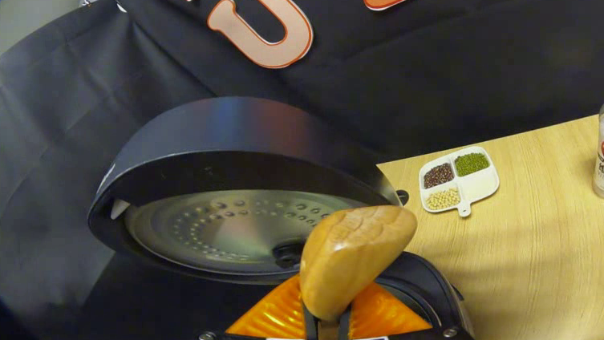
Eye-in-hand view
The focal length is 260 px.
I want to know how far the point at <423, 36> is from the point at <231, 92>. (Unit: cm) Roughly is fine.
Around 58 centimetres
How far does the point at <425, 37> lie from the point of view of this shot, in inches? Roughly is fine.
Around 16 inches
